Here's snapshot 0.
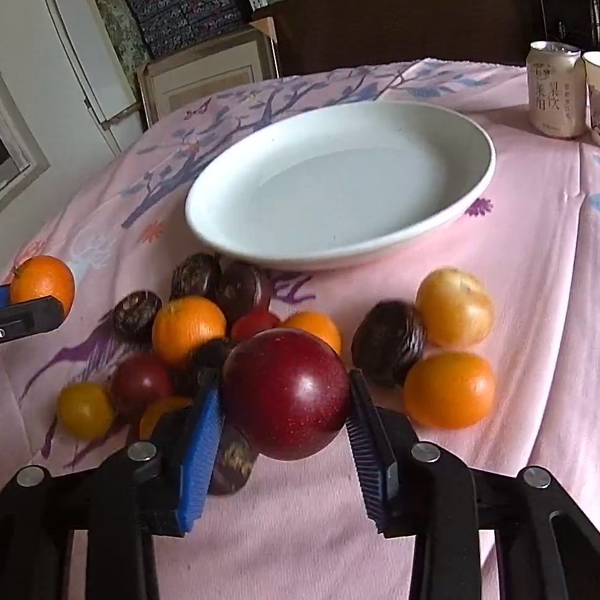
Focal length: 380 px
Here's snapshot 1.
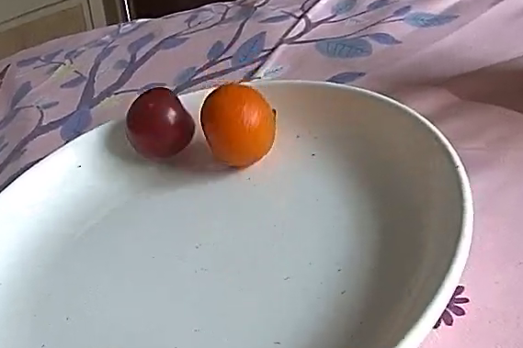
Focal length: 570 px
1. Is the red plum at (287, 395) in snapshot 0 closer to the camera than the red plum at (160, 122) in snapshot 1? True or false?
True.
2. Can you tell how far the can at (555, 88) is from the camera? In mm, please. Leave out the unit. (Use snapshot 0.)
259
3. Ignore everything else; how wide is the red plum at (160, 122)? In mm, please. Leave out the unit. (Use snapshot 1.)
37
